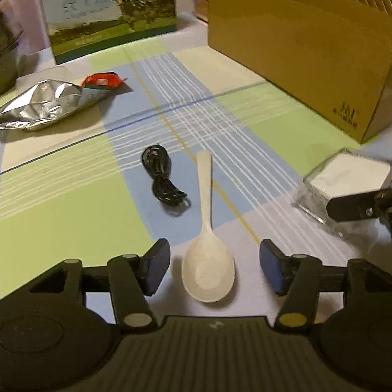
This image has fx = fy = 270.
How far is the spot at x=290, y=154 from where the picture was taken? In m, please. 0.254
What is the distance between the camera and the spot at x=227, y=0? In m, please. 0.324
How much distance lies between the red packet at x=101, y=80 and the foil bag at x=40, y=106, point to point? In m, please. 0.090
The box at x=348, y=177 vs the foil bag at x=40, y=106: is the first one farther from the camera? No.
